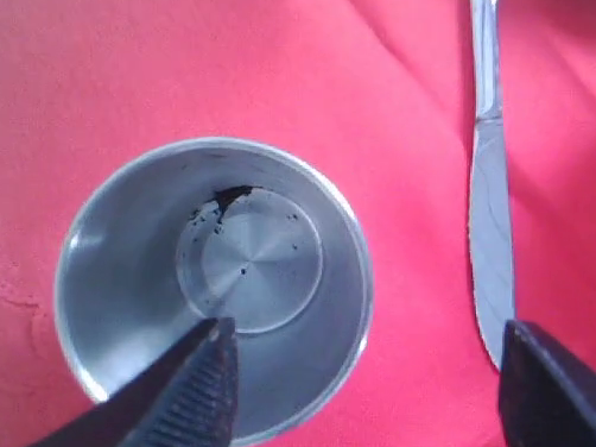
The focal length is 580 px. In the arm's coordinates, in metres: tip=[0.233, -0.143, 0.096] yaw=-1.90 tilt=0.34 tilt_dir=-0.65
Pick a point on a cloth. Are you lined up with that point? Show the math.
Cloth: pixel (327, 54)
Spot straight below the gripper: (360, 325)
Error right in the image ≈ -0.005 m
Error up in the image ≈ 0.087 m
Image right, in the arm's axes = (cos(yaw), sin(yaw)) = (cos(-1.90), sin(-1.90)) = (-0.323, -0.946)
Image up, in the arm's axes = (-sin(yaw), cos(yaw)) = (0.946, -0.323)
Move = error right × image right + error up × image up = -0.005 × (-0.323, -0.946) + 0.087 × (0.946, -0.323) = (0.084, -0.023) m
New position = tip + move = (0.233, -0.143) + (0.084, -0.023) = (0.317, -0.166) m
Length of the move = √(0.084² + (-0.023)²) = 0.087 m
Lined up (within 0.02 m)? 0.087 ≥ 0.02, so no
